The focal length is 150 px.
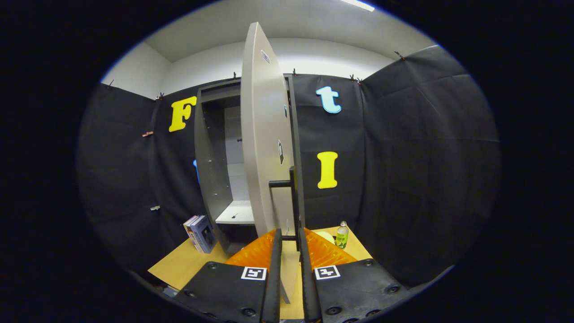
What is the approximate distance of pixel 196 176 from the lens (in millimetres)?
837

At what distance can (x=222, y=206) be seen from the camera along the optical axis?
0.613m

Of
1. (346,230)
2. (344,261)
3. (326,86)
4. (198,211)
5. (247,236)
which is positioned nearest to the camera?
(344,261)

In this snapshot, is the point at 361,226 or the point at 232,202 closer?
the point at 232,202

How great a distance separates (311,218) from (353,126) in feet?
3.045

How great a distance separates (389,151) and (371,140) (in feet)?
0.732

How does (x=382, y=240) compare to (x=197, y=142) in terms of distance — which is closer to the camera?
(x=197, y=142)

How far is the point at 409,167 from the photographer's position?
68.8 centimetres

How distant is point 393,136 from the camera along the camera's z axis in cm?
79.7

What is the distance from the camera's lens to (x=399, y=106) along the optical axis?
67.9cm

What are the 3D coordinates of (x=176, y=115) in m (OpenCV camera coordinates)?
(-0.846, -0.438, 0.766)

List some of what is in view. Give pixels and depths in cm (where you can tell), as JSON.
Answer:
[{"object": "light wooden bench", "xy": [179, 264]}, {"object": "light grey flat cabinet door", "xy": [262, 134]}, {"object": "tall dark grey shoe cabinet", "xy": [208, 170], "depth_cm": 52.5}, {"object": "thin black bar handle", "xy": [294, 202]}, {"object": "green label", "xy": [342, 238], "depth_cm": 55.1}, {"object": "pale inner shelf", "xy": [236, 213], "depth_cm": 59.9}]

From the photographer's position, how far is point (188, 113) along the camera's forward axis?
0.782 meters

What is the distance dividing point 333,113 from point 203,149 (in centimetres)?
96.0

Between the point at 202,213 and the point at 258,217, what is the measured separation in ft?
3.254

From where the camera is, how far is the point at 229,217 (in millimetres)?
548

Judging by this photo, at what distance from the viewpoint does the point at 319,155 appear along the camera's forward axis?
3.522 feet

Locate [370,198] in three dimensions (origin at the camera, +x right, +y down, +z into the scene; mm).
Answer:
(670, 306, 1093)
